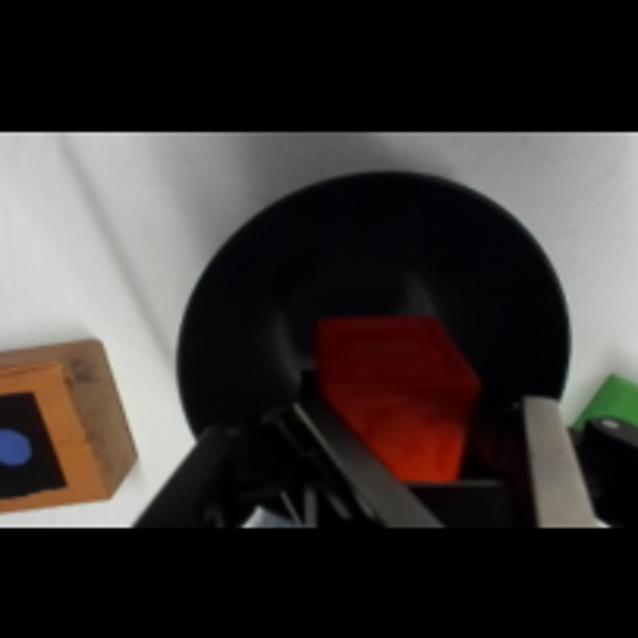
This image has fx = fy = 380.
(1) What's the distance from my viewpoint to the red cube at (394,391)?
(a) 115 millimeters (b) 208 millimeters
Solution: (a) 115 millimeters
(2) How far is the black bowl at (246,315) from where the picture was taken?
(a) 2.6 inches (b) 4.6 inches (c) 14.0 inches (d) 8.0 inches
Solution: (d) 8.0 inches
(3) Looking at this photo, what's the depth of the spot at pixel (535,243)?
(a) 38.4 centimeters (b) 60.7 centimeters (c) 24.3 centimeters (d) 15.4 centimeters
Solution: (d) 15.4 centimeters
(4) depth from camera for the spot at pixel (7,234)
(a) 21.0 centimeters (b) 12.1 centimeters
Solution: (a) 21.0 centimeters
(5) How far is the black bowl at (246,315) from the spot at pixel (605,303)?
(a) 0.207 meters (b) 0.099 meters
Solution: (a) 0.207 meters
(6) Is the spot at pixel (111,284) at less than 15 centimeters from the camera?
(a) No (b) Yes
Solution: (a) No
